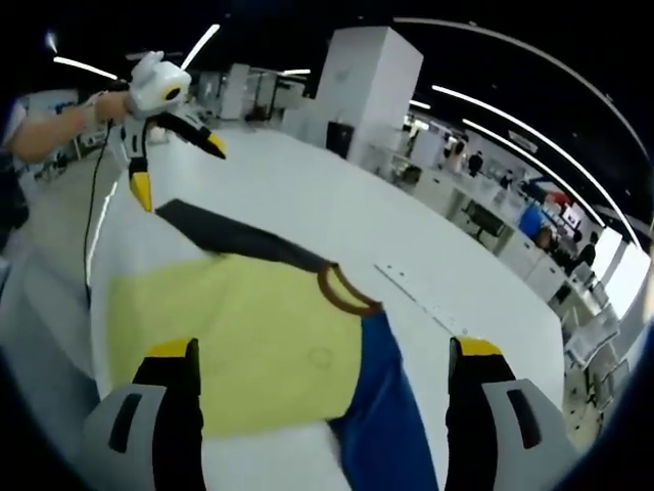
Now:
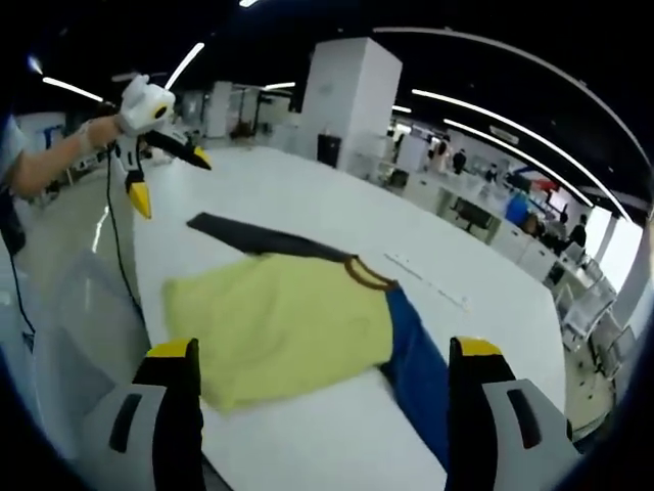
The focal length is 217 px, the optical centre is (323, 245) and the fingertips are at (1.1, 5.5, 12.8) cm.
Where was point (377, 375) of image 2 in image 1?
[325, 432]
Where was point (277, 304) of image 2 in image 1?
[221, 319]
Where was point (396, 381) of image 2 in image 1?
[348, 441]
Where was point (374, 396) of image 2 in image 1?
[314, 456]
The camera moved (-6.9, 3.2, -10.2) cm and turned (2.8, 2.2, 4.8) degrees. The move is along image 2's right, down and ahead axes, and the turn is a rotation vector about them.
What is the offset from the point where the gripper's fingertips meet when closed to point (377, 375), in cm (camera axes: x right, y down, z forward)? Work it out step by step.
In image 1: (325, 432)
Lens distortion: too large to triangulate
Depth by eye ~ 27.7 cm
Right of the camera ~ 8.2 cm
Down from the camera ~ 19.6 cm
From the fingertips = (right, down, depth) - fingertips = (8.2, 19.6, 27.7) - (1.1, 5.5, 12.8) = (7.1, 14.1, 14.9) cm
Would closing now pinch that exact spot? no
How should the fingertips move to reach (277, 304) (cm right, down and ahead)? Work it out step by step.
In image 1: (221, 319)
Lens distortion: too large to triangulate
Depth by eye ~ 36.1 cm
Right of the camera ~ -7.9 cm
Down from the camera ~ 10.1 cm
From the fingertips = (right, down, depth) - fingertips = (-7.9, 10.1, 36.1) - (1.1, 5.5, 12.8) = (-9.0, 4.6, 23.3) cm
Would closing now pinch that exact spot? no
